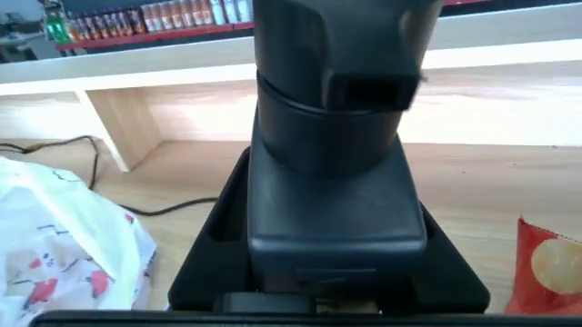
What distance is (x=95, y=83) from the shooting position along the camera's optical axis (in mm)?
388

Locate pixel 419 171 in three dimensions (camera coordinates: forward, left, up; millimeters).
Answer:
(406, -179, -11)

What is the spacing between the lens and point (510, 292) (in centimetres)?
25.1

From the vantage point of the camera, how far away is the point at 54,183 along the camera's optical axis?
0.923ft

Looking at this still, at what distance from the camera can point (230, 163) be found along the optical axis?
48.4cm

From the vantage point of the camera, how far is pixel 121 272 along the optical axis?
26.6 cm

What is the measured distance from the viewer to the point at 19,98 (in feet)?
2.08

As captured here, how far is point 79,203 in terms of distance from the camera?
28.2 cm

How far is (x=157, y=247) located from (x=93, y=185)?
0.747 ft

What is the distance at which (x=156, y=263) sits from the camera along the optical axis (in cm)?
35.6

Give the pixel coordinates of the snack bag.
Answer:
[548,263]

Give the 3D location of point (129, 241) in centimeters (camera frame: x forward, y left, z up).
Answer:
(29.2, 15.8, -7.7)
